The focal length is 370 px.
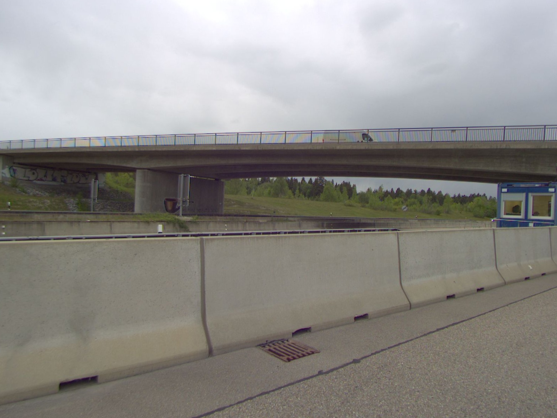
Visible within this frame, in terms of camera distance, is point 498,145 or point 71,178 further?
point 71,178

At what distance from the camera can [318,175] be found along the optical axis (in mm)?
46625

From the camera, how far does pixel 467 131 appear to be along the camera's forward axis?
30.1 m

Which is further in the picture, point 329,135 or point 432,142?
point 329,135

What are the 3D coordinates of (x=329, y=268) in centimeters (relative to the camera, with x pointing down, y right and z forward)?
(77, 68, 507)

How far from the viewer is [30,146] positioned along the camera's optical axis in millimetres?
47688

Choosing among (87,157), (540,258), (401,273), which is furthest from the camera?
(87,157)

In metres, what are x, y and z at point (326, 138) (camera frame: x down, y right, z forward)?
(-6.98, 4.92, 38.68)

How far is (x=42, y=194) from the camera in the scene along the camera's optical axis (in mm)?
49284

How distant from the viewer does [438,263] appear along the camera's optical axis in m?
6.84

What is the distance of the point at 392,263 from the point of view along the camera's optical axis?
5.94 m

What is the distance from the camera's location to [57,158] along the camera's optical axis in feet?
159

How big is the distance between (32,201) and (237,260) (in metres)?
46.5

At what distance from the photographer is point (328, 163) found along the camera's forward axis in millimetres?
36013

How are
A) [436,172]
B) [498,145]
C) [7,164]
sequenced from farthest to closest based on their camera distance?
1. [7,164]
2. [436,172]
3. [498,145]

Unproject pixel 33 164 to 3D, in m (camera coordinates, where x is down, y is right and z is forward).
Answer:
(-6.35, -36.72, 53.89)

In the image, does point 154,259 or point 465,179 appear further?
point 465,179

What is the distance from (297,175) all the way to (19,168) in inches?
1583

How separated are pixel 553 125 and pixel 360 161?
14150 mm

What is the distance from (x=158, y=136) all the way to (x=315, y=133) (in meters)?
17.5

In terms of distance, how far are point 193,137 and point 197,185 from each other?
1078 centimetres

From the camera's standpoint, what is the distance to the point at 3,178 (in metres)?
50.7

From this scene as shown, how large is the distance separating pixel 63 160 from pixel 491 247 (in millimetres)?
52119
